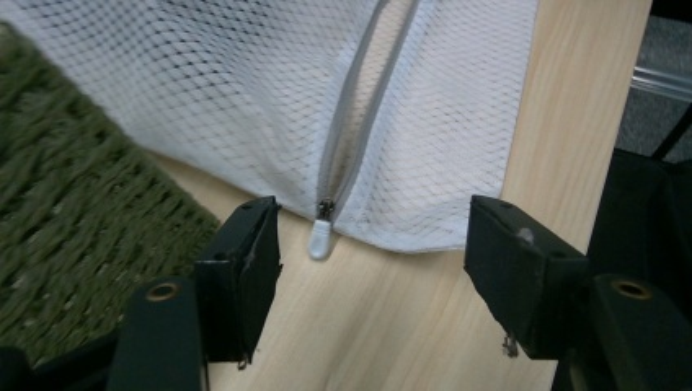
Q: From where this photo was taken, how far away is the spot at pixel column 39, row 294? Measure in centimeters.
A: 10.9 centimeters
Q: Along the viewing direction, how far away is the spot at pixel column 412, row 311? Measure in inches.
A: 6.3 inches
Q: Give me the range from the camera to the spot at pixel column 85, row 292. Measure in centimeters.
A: 12.3 centimeters
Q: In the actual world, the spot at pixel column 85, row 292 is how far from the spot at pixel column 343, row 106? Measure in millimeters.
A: 146 millimeters
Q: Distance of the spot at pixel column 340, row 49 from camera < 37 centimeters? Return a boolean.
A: true
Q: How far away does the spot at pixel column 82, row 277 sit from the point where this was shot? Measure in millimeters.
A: 121 millimeters
